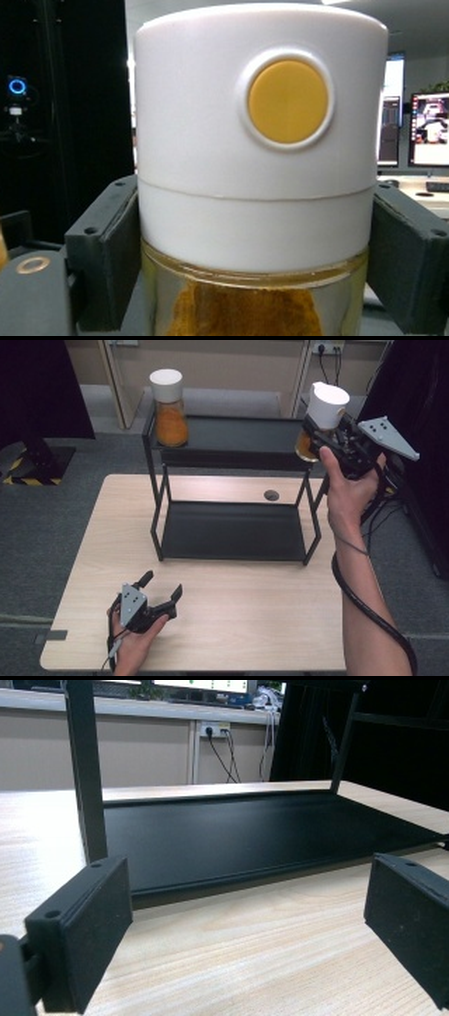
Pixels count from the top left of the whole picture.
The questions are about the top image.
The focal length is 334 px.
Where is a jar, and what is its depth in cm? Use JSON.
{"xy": [260, 144], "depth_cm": 6.4}
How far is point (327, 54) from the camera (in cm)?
6.1
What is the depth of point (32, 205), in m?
1.30
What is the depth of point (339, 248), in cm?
7.3
